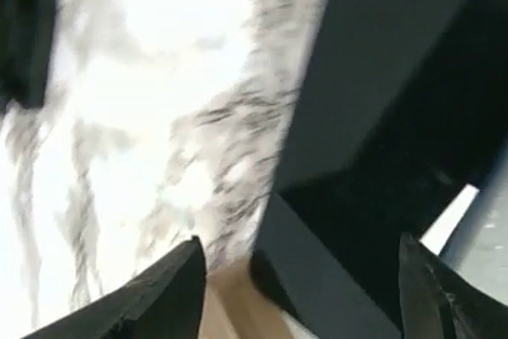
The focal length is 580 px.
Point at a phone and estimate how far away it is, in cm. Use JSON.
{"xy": [434, 45], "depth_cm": 16.5}
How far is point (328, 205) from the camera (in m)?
0.204
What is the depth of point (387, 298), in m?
0.199
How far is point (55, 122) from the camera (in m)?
0.301
